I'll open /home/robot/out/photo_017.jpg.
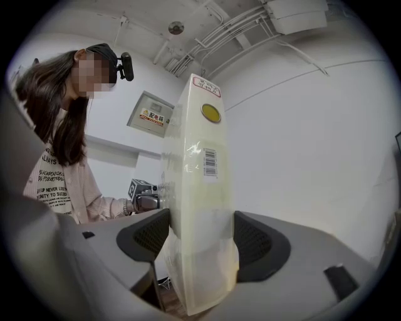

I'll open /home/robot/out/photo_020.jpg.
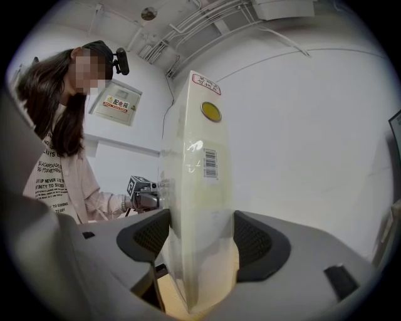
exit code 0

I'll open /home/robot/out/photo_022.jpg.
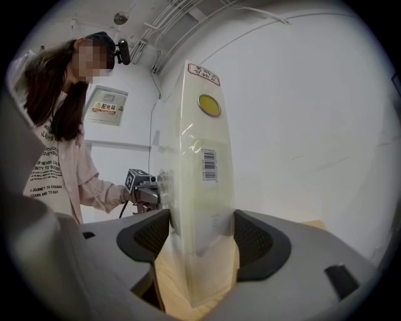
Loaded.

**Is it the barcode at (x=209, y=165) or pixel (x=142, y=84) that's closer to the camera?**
The barcode at (x=209, y=165) is nearer.

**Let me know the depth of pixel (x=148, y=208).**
About 0.268 meters.

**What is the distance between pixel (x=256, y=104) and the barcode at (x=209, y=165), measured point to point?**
Roughly 0.526 meters.

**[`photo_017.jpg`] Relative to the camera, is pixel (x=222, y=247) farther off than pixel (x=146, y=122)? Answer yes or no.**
No.

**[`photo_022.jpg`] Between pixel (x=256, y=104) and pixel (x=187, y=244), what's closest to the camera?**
Looks like pixel (x=187, y=244).

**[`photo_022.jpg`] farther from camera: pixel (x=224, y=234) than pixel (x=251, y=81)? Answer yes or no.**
No.

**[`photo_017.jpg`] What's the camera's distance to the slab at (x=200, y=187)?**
It's roughly 0.089 meters from the lens.

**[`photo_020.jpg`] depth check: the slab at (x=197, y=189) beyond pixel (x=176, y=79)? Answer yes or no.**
No.

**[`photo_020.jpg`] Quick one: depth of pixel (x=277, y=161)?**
It's about 0.458 meters away.

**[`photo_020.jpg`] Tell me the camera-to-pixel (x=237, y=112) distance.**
Its depth is about 0.652 meters.

